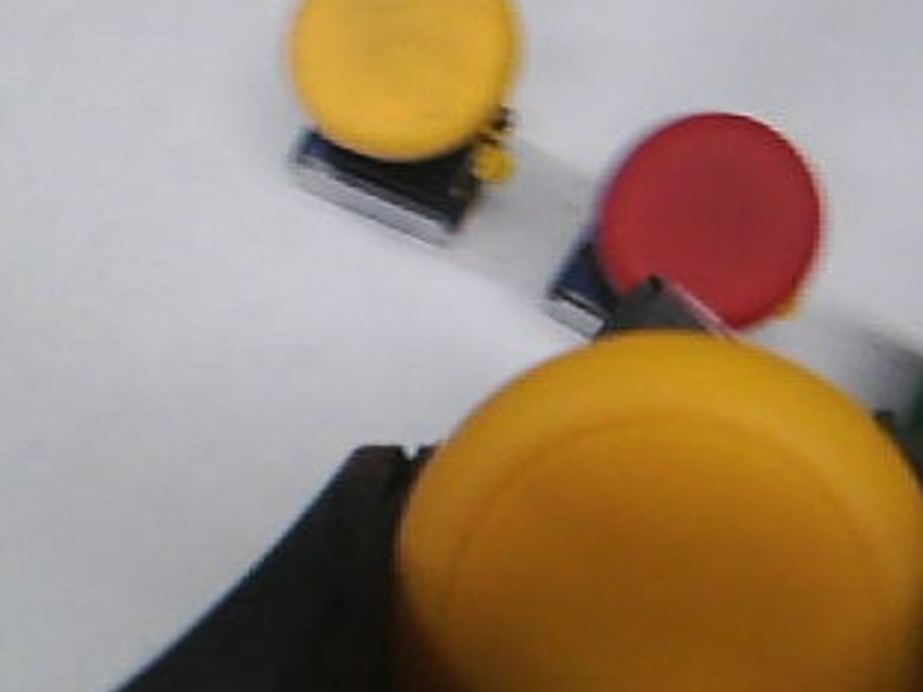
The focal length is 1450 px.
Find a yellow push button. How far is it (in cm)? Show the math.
Pixel: (402, 49)
Edge pixels: (292, 51), (517, 51)
Size in pixels = 517 - 292 = 225 px
True size: about 3.6 cm
Depth = focal length * true size / size in pixels = 1450 * 3.6 / 225 = 23.2 cm
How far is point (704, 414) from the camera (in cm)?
10.2
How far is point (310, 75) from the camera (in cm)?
23.3
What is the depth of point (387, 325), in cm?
30.0
